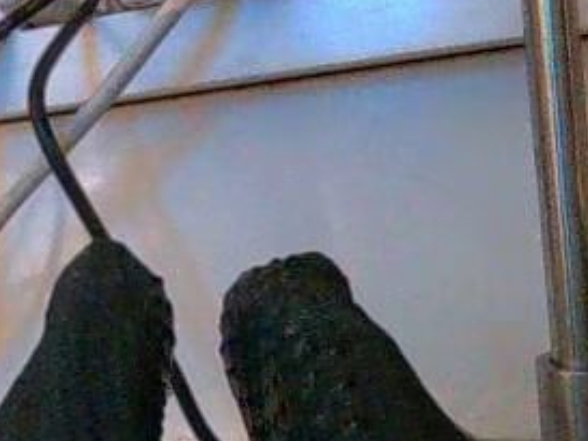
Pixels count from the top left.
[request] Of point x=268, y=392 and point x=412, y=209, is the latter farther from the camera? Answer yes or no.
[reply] yes
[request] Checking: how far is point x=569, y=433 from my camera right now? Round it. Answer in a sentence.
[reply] Relative to the camera, point x=569, y=433 sits at a depth of 31 centimetres.
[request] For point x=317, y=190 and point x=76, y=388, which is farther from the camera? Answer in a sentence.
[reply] Of point x=317, y=190 and point x=76, y=388, the one farther from the camera is point x=317, y=190.
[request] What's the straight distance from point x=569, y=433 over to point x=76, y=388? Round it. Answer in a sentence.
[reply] The actual distance between point x=569, y=433 and point x=76, y=388 is close to 27 centimetres.
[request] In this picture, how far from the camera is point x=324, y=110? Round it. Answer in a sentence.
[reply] The estimated depth of point x=324, y=110 from the camera is 37 centimetres.
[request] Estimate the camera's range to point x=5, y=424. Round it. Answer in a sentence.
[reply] From where the picture was taken, point x=5, y=424 is about 7 centimetres away.
